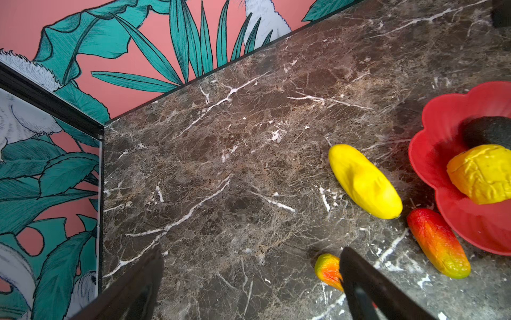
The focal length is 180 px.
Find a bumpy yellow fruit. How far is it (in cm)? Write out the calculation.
Position in the image: (366, 184)
Edges: (350, 196), (377, 169)
Span in pixels = sqrt((377 - 350)^2 + (196 - 169)^2) = 38 px
True span: about 5.2 cm
Distance = focal length * true span / span in pixels = 180 * 5.2 / 38 = 24.6 cm
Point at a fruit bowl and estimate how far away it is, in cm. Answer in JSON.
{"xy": [453, 111], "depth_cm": 27.4}
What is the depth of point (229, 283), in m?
0.284
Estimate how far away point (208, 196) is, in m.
0.348
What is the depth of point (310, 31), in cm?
47.3
